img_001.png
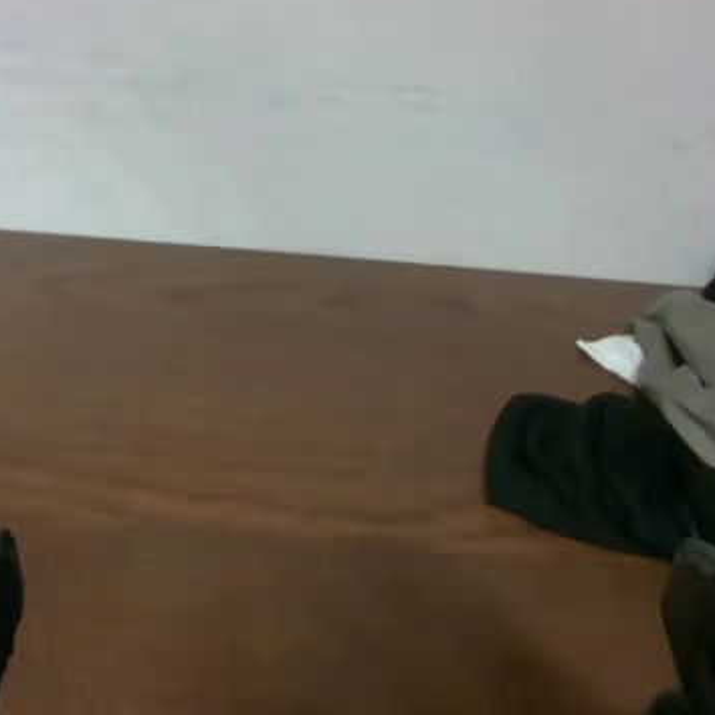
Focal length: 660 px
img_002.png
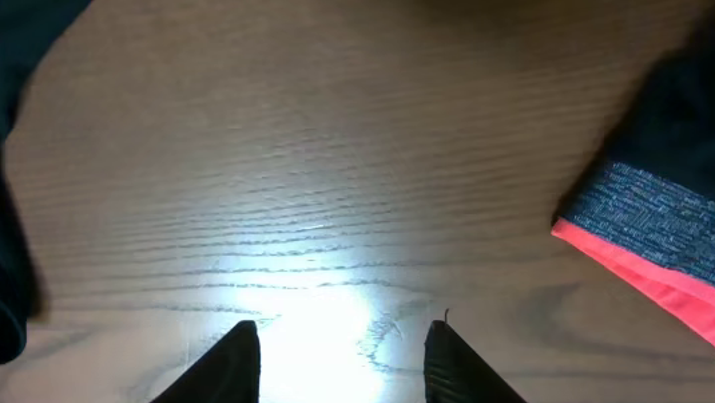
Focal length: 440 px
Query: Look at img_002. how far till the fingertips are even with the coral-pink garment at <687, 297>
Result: 10.9 cm
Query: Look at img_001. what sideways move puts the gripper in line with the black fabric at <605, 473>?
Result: right: 13.7 cm
